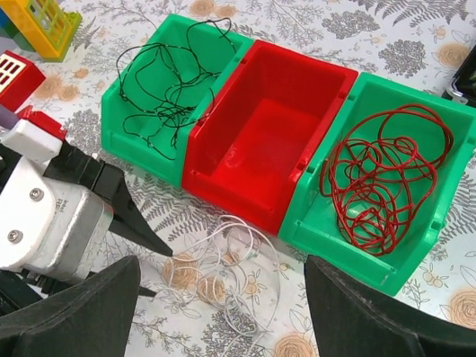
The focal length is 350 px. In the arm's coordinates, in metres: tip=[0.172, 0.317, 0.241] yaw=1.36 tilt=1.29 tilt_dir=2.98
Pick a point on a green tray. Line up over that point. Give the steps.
Green tray: pixel (309, 228)
Where the gripper would land: (264, 328)
Error right in the image ≈ 0.049 m
Error up in the image ≈ 0.084 m
Image right, in the arm's axes = (cos(yaw), sin(yaw)) = (cos(1.36), sin(1.36)) = (0.209, 0.978)
Image up, in the arm's axes = (-sin(yaw), cos(yaw)) = (-0.978, 0.209)
Move = error right × image right + error up × image up = 0.049 × (0.209, 0.978) + 0.084 × (-0.978, 0.209) = (-0.072, 0.065) m
Target = tip + move = (0.172, 0.317) + (-0.072, 0.065) = (0.100, 0.382) m
Distance to move = √((-0.072)² + 0.065²) = 0.097 m
Lined up to begin with (within 0.02 m)? 0.097 ≥ 0.02, so no
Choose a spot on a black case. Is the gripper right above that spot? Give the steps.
Black case: pixel (459, 92)
Where the gripper would land: (264, 328)
Error right in the image ≈ 0.223 m
Error up in the image ≈ 0.236 m
Image right, in the arm's axes = (cos(yaw), sin(yaw)) = (cos(1.36), sin(1.36)) = (0.209, 0.978)
Image up, in the arm's axes = (-sin(yaw), cos(yaw)) = (-0.978, 0.209)
Move = error right × image right + error up × image up = 0.223 × (0.209, 0.978) + 0.236 × (-0.978, 0.209) = (-0.184, 0.267) m
Target = tip + move = (0.172, 0.317) + (-0.184, 0.267) = (-0.012, 0.584) m
Distance to move = √((-0.184)² + 0.267²) = 0.324 m
Lined up (within 0.02 m)? 0.324 ≥ 0.02, so no
